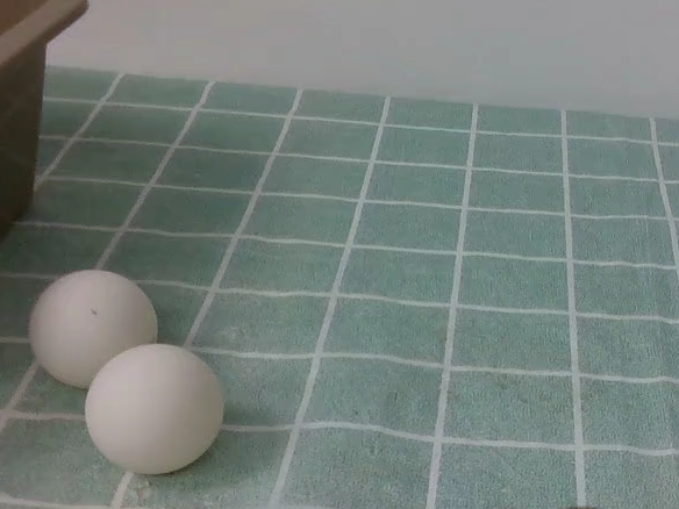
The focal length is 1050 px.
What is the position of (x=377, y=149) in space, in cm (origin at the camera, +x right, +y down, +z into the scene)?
(1.9, -5.3, 54.3)

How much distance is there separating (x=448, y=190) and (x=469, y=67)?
0.105 metres

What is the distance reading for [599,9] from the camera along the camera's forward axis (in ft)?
1.799

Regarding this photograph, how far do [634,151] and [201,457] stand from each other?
293 millimetres

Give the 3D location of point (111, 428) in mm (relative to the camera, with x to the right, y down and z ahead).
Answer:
(-68, 53, 331)

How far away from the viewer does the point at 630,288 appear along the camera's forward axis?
16.87 inches

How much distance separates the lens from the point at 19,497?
34.3 centimetres

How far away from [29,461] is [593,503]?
181mm

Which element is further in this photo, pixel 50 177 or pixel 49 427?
pixel 50 177

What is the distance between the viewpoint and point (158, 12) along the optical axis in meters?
0.596

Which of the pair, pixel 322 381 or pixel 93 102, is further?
pixel 93 102

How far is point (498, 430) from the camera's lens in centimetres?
35.7

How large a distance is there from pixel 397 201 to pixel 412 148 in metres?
0.055

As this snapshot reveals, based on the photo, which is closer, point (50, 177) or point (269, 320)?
point (269, 320)

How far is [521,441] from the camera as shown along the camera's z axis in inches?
13.85

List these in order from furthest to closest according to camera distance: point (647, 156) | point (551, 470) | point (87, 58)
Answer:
1. point (87, 58)
2. point (647, 156)
3. point (551, 470)

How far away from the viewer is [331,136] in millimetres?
556

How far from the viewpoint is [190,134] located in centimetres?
55.5

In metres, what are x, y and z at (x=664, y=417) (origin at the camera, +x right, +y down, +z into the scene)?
(0.113, 0.057, 0.357)

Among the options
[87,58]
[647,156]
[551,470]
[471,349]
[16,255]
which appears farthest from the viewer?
[87,58]

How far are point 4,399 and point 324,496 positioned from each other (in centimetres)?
12.3

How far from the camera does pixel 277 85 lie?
1.994ft

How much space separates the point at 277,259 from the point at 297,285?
0.021 metres
